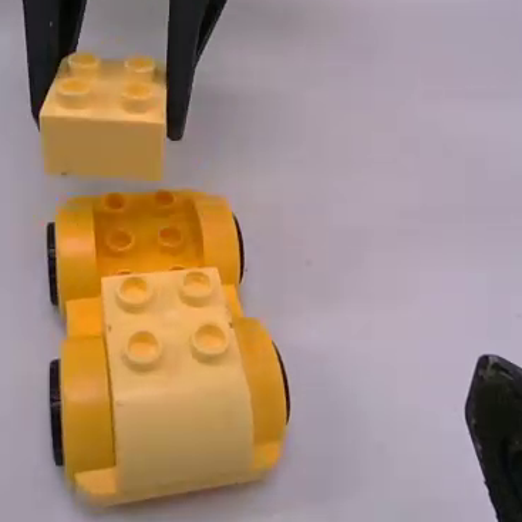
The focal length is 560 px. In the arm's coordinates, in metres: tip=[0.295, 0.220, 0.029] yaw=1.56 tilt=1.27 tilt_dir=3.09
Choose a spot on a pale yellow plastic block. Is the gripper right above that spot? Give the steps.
Pale yellow plastic block: at (179, 407)
Where the gripper would land: (175, 475)
Gap right in the picture ≈ 0.000 m
Gap up in the picture ≈ 0.012 m
Picture right, in the arm's axes = (cos(yaw), sin(yaw)) = (cos(1.56), sin(1.56)) = (0.011, 1.000)
Picture up, in the arm's axes = (-sin(yaw), cos(yaw)) = (-1.000, 0.011)
Move = gap right * picture right + gap up * picture up = 0.000 * (0.011, 1.000) + 0.012 * (-1.000, 0.011) = (-0.012, 0.000) m
Target = tip + move = (0.295, 0.220) + (-0.012, 0.000) = (0.283, 0.220) m
Distance to move = sqrt((-0.012)^2 + 0.000^2) = 0.012 m
Lined up (within 0.02 m)? 0.012 < 0.02, so yes
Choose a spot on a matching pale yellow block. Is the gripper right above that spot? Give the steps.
Matching pale yellow block: at (103, 135)
Where the gripper would land: (175, 475)
Gap right in the picture ≈ -0.025 m
Gap up in the picture ≈ 0.068 m
Picture right, in the arm's axes = (cos(yaw), sin(yaw)) = (cos(1.56), sin(1.56)) = (0.011, 1.000)
Picture up, in the arm's axes = (-sin(yaw), cos(yaw)) = (-1.000, 0.011)
Move = gap right * picture right + gap up * picture up = -0.025 * (0.011, 1.000) + 0.068 * (-1.000, 0.011) = (-0.068, -0.024) m
Target = tip + move = (0.295, 0.220) + (-0.068, -0.024) = (0.227, 0.196) m
Distance to move = sqrt((-0.068)^2 + (-0.024)^2) = 0.072 m
Lined up (within 0.02 m)? 0.072 >= 0.02, so no
